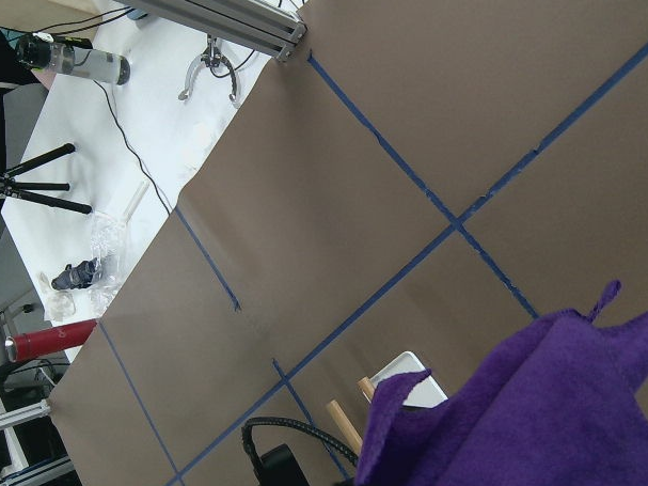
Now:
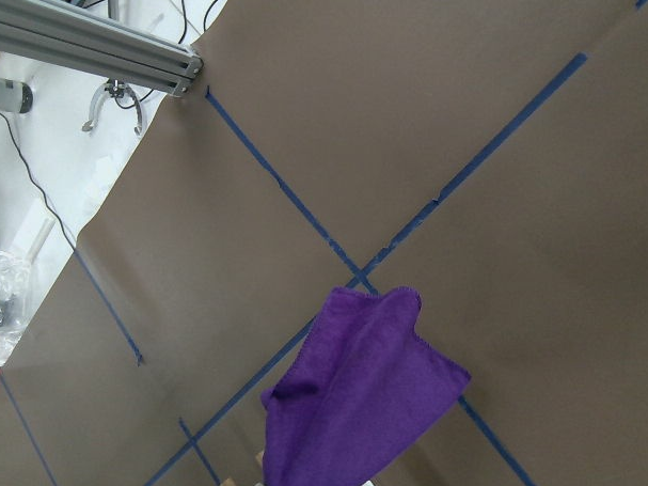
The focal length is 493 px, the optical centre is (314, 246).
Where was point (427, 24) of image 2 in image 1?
out of view
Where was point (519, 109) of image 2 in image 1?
[623, 61]
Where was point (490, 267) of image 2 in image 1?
[588, 212]
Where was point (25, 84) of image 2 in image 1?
[123, 58]
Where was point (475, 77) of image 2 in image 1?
[580, 32]
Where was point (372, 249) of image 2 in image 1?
[469, 198]
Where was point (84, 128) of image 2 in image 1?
[180, 97]
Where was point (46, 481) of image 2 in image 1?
[142, 418]
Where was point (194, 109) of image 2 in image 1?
[296, 72]
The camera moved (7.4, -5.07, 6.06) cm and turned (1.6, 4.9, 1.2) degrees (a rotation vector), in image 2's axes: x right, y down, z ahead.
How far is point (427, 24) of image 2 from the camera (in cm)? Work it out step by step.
Match in image 1: out of view, so can't triangulate
Depth by eye ≈ 53.8 cm
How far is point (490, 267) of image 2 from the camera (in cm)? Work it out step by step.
Match in image 1: (588, 212)
Lens distortion: small
With the camera's turn undone = (588, 212) rotated by (-1.6, -4.9, -1.2) degrees = (534, 222)
Disparity in y = 222 - 267 = -45 px
Pixels from centre = 222 - 246 = -24 px
Depth = (focal length · move down - pixels from centre · move ahead) / disparity = (493 · (-5.07) - (-24) · 6.06) / (-45) = (-2499.51 - (-145.44)) / (-45) = -2354.07 / (-45) = 52.3 cm
